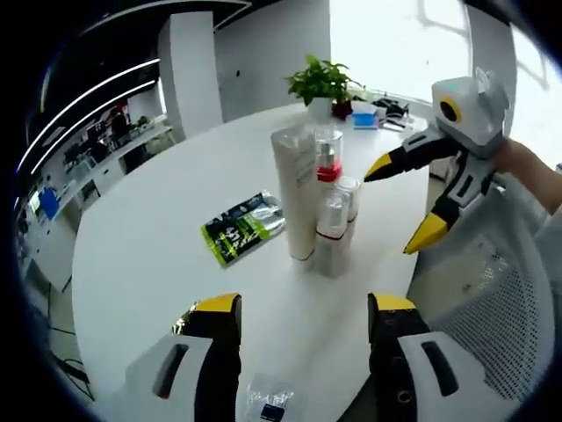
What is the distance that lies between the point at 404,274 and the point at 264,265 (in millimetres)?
204

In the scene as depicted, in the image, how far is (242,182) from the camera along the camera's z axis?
0.433 m

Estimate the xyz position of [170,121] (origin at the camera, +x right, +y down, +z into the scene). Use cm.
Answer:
(-193.5, -142.0, 203.0)

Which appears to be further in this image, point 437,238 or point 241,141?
point 241,141

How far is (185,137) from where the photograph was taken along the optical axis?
2108 millimetres

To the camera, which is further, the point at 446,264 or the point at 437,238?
the point at 446,264

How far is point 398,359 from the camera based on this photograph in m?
0.049

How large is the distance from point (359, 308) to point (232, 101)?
11.710 ft

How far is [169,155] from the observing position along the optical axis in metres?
0.712

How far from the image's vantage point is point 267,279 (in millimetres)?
241

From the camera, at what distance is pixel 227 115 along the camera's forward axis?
9.710 ft

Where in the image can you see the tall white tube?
[294, 189]

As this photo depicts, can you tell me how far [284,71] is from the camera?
2069mm

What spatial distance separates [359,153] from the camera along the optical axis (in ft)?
1.761

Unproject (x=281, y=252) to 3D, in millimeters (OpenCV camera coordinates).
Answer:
(-27, 55, 275)

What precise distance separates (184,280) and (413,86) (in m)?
2.509

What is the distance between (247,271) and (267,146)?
1.593 ft

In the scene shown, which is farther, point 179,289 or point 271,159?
point 271,159
